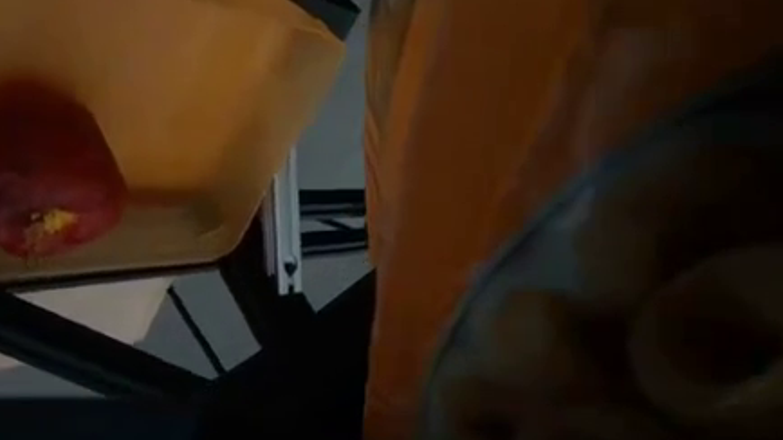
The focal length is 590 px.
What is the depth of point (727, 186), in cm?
5.2
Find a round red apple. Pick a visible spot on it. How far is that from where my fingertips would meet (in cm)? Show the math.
Where the fingertips would meet: at (509, 287), depth ≈ 11.0 cm
Round red apple: at (36, 186), depth ≈ 27.1 cm
Forward = object depth - fingertip depth = 27.1 - 11.0 = 16.1 cm
Right of the fingertips ≈ -20.6 cm
Down from the fingertips ≈ -1.9 cm
Distance = √(forward² + right² + down²) = √(16.1² + (-20.6)² + (-1.9)²) = 26.2 cm
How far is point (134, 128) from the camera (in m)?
0.36
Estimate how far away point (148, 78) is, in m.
0.35
